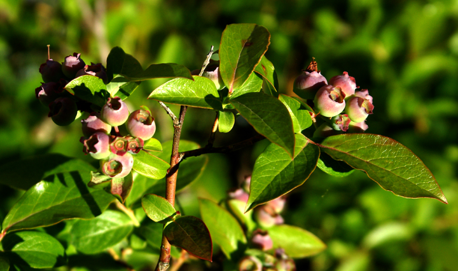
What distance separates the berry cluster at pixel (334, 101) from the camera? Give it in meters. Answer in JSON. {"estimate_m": 0.147}
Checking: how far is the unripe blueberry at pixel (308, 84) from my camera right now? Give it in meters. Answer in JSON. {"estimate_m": 0.153}
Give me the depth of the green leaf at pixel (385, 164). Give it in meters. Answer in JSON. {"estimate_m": 0.139}
